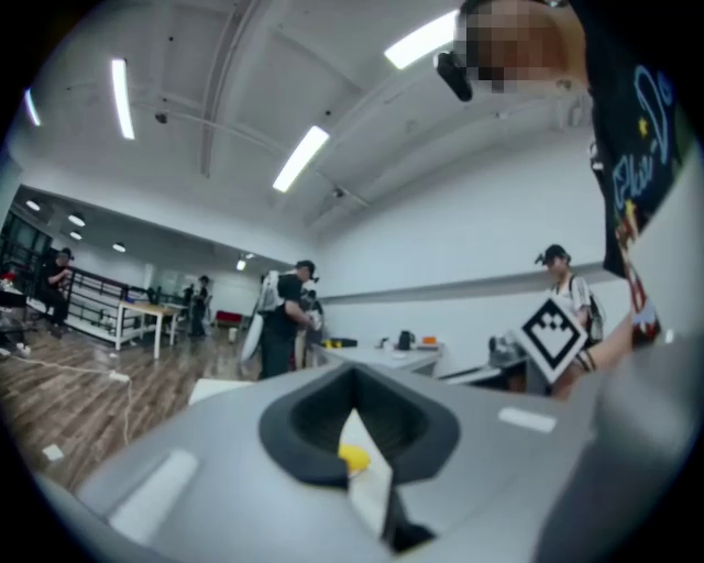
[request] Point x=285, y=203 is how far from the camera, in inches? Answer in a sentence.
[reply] Seen from the camera, point x=285, y=203 lies at a depth of 132.3 in.
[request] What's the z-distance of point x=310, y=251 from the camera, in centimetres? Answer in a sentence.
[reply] Relative to the camera, point x=310, y=251 sits at a depth of 397.9 cm.
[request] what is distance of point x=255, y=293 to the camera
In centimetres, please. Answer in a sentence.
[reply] In this image, the depth of point x=255, y=293 is roughly 557.5 cm.
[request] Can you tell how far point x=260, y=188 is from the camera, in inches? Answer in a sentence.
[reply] Looking through the camera, point x=260, y=188 is about 116.6 in away.
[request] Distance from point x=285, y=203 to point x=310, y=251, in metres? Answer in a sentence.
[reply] Going straight from point x=310, y=251 to point x=285, y=203 covers 1.257 m.
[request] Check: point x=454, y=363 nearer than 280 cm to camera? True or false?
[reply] true
